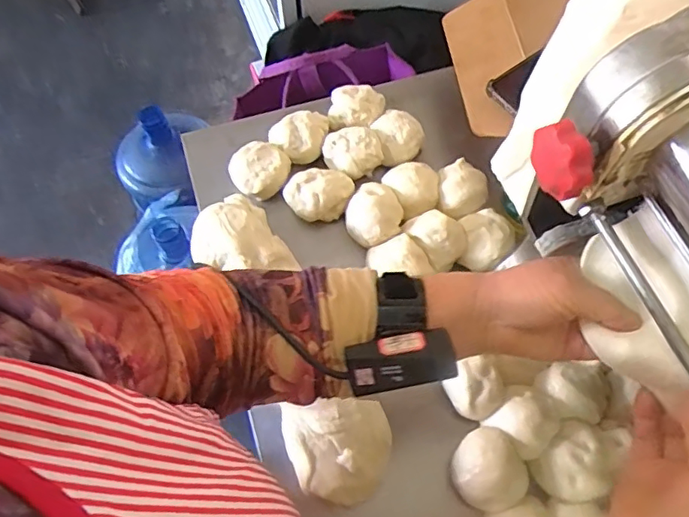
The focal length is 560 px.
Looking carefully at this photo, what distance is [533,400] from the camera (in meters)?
0.517

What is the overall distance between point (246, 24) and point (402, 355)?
5.476 ft

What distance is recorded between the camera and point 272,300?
0.383 m

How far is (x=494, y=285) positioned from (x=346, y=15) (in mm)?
964

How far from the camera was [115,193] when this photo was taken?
1.654 meters

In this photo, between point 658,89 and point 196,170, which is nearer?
point 658,89

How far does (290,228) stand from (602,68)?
0.410 meters

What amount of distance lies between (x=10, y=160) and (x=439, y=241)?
5.091ft

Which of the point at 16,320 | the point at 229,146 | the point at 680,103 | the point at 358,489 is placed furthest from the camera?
the point at 229,146

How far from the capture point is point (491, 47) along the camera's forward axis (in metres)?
0.658

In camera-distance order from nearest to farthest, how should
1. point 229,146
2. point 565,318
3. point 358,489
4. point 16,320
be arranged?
point 16,320
point 565,318
point 358,489
point 229,146

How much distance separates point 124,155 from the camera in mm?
1232

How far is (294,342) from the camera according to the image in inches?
14.73

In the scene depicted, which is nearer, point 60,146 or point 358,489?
point 358,489

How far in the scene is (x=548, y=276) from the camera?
375 mm

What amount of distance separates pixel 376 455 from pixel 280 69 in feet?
2.038

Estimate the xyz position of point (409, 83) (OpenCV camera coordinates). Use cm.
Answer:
(8.8, -23.6, 75.3)

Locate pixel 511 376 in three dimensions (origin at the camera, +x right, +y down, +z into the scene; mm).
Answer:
(165, 117, 548)

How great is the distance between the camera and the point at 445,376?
0.348 m

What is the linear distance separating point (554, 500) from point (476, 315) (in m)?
0.234

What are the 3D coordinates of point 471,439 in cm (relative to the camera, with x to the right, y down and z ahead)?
(11.9, 16.9, 52.0)

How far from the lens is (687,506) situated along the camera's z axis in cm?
29.9

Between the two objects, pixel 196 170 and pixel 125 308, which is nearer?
pixel 125 308
